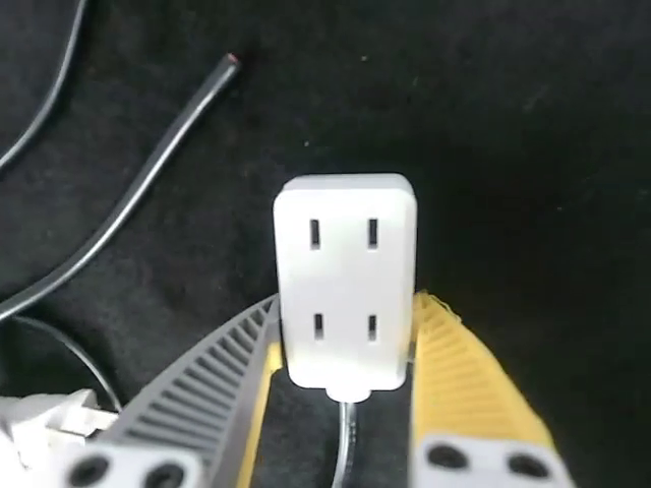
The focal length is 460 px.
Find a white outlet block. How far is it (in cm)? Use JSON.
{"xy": [347, 275], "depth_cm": 10.4}
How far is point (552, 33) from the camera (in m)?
0.103
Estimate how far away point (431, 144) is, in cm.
11.5
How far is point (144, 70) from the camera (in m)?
0.125
